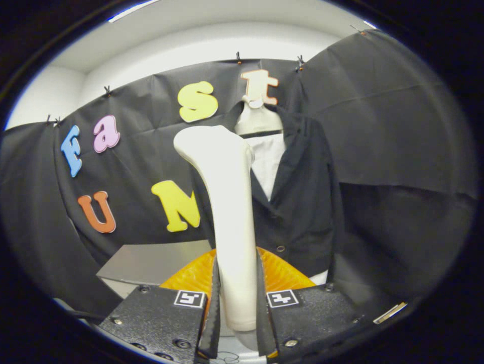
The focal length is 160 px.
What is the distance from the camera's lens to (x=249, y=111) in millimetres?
412

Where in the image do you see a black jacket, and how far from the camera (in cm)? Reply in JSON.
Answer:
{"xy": [303, 202], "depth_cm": 41.3}

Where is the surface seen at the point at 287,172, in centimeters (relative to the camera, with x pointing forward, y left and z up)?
(39.1, -11.3, 2.7)

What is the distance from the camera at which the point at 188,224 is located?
29.13 inches

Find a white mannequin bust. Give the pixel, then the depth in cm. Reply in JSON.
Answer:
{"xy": [258, 121], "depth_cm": 41.2}

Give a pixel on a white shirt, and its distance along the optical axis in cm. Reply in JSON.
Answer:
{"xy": [268, 161], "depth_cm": 40.5}

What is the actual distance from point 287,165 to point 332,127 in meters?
0.415

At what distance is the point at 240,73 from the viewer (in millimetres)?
659

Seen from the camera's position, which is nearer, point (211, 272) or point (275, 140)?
point (211, 272)

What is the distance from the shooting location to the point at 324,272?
1.404 feet

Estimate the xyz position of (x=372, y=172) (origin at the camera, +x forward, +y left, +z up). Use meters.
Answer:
(0.449, -0.479, 0.041)

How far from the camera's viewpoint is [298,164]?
39.8cm

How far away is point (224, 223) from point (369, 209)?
2.237ft

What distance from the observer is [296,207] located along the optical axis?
0.411m

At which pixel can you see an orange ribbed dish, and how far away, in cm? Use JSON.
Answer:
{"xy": [283, 273], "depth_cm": 9.0}

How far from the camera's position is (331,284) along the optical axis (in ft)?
0.199

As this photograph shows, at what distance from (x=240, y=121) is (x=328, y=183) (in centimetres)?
31.8

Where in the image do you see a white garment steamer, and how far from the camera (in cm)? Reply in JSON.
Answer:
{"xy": [227, 202], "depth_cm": 11.8}

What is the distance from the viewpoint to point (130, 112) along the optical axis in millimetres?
597

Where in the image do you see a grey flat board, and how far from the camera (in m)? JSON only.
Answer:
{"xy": [149, 263], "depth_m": 0.460}

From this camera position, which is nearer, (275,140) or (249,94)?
(275,140)

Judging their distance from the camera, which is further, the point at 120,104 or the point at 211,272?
the point at 120,104

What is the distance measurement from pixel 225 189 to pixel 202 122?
2.166 ft
